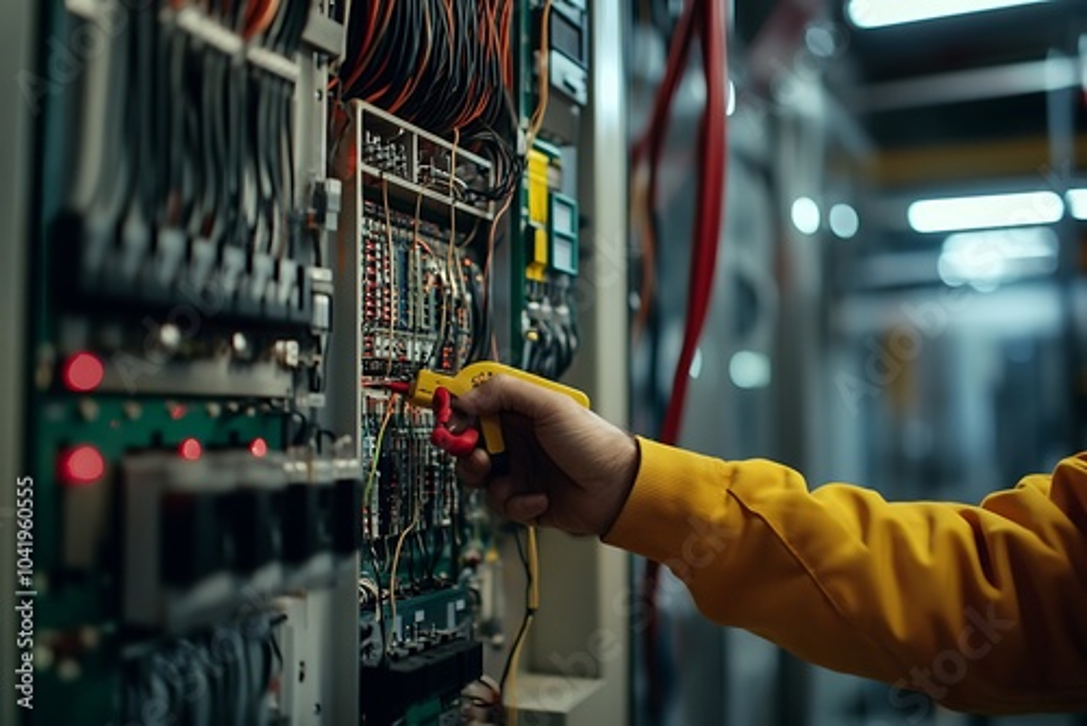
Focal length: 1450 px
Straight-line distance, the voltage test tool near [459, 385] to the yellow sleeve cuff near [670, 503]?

204 millimetres

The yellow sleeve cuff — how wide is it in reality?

100 millimetres

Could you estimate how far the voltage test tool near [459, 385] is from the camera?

1158 millimetres

